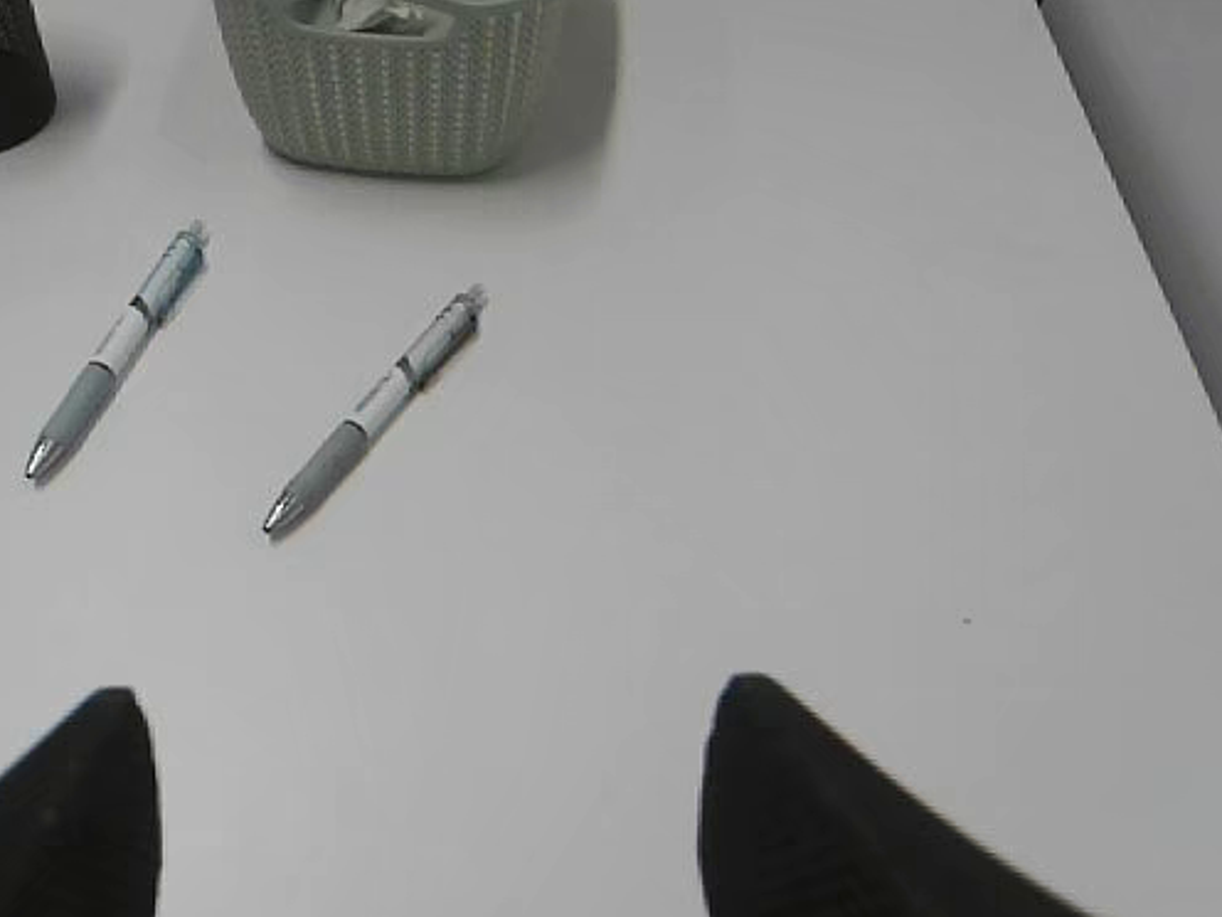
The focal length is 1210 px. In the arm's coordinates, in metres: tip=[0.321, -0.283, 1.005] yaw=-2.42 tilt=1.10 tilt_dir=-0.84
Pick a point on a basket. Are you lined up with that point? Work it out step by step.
Basket: pixel (407, 92)
Where the gripper would land, going straight down: below the image
Offset right in the image ≈ -0.009 m
Offset up in the image ≈ 0.397 m
Image right, in the arm's axes = (cos(yaw), sin(yaw)) = (cos(-2.42), sin(-2.42)) = (-0.751, -0.661)
Image up, in the arm's axes = (-sin(yaw), cos(yaw)) = (0.661, -0.751)
Move = offset right * image right + offset up * image up = -0.009 * (-0.751, -0.661) + 0.397 * (0.661, -0.751) = (0.269, -0.292) m
Target = tip + move = (0.321, -0.283) + (0.269, -0.292) = (0.590, -0.575) m
Length of the move = sqrt(0.269^2 + (-0.292)^2) = 0.397 m
Lined up (within 0.02 m)? 0.397 >= 0.02, so no
